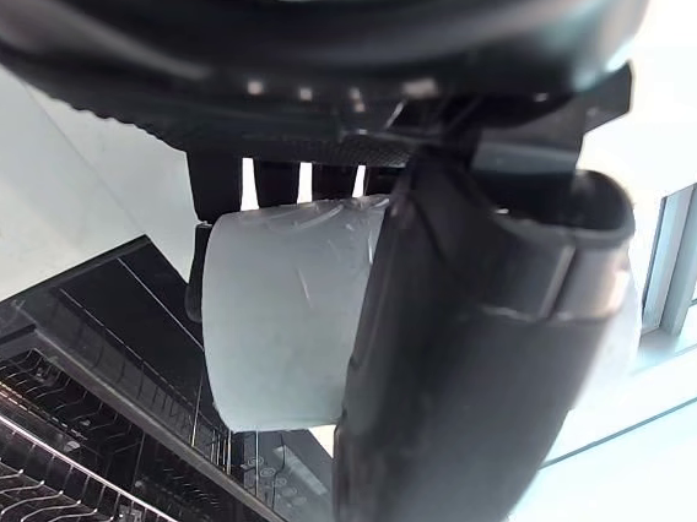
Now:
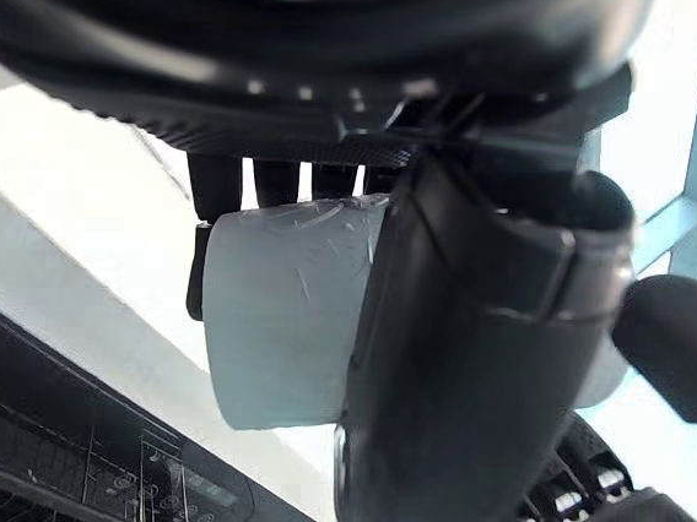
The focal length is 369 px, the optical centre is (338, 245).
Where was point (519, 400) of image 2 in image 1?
on the gripper
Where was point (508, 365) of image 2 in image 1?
on the gripper
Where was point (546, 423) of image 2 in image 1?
on the gripper
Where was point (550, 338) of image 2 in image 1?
on the gripper
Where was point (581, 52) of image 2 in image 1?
on the gripper
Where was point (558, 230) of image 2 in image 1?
on the gripper
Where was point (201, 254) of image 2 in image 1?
on the gripper
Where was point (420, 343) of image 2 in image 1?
on the gripper
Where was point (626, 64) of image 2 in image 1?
on the gripper
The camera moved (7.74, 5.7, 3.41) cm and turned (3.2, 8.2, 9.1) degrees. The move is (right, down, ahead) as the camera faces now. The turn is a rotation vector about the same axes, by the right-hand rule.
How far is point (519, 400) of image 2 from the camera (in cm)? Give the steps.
Same point in image 1: it moves with the camera, so can't triangulate
Estimated depth ≈ 6.1 cm
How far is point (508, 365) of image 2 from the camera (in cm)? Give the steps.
Same point in image 1: it moves with the camera, so can't triangulate
Estimated depth ≈ 5.9 cm
